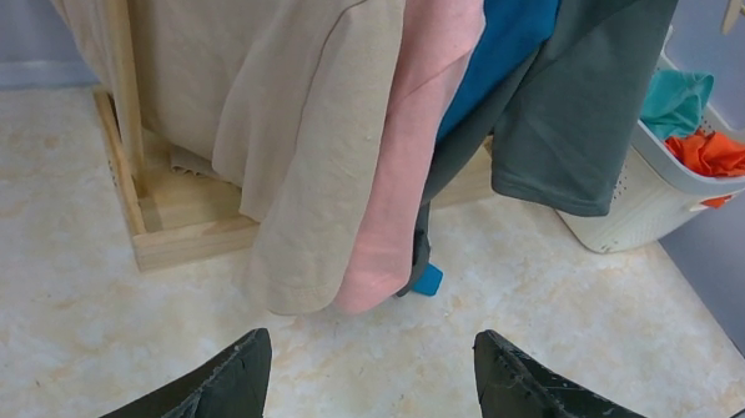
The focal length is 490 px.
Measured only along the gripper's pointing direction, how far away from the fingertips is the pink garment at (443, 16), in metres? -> Looks like 0.17 m.
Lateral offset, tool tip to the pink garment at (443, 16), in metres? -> 0.03 m to the right, approximately.
